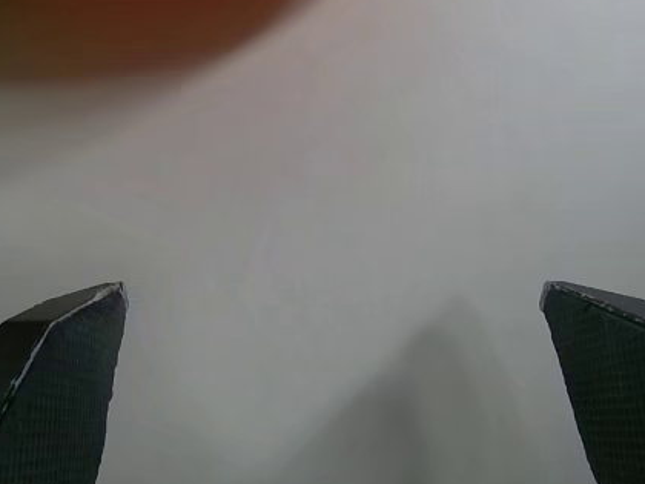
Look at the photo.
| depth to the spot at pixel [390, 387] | 110 mm. |
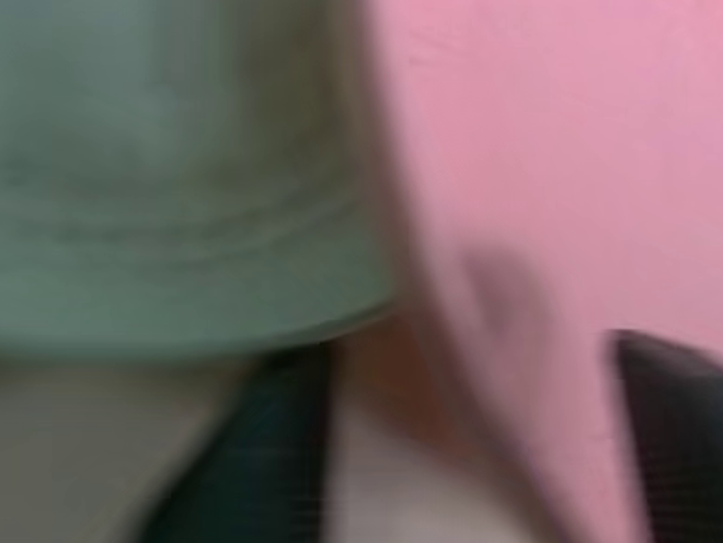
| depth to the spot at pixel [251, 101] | 121 mm. |
